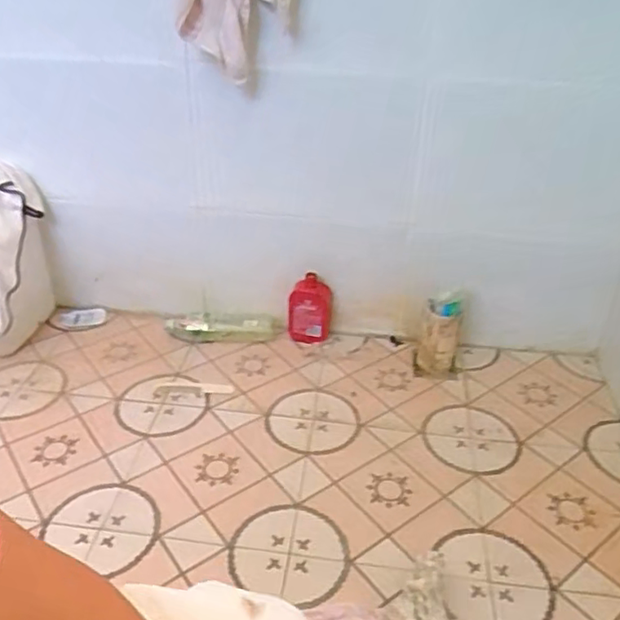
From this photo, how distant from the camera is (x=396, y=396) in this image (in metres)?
1.21

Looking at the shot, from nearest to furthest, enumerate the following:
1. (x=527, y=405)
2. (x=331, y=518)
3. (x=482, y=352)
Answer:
(x=331, y=518) < (x=527, y=405) < (x=482, y=352)

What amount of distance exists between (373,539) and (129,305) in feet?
2.69

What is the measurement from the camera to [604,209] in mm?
1227

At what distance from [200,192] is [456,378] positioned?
67.3 cm

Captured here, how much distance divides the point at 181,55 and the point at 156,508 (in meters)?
0.76

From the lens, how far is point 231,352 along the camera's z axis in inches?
51.94

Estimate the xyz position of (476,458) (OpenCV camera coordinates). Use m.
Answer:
(0.295, 0.263, 1.089)

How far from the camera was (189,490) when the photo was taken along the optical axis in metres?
1.01

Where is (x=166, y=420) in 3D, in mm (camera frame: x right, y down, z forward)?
(-272, 208, 1157)

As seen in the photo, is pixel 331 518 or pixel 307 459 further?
pixel 307 459

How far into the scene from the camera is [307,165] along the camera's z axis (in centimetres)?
128.0

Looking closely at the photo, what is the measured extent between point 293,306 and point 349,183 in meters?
0.29

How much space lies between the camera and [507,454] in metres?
1.09

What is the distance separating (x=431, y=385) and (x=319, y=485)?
34.7 centimetres

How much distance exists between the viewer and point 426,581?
2.634 feet

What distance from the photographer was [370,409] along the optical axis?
1179 mm

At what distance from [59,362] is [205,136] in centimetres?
55.5

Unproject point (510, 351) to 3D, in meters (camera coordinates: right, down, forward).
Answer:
(0.432, 0.089, 1.323)

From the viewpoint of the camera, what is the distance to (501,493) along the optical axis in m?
1.02

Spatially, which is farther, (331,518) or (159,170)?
(159,170)

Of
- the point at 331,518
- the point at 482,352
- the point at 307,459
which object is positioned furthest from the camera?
the point at 482,352

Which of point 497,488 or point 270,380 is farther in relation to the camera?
point 270,380
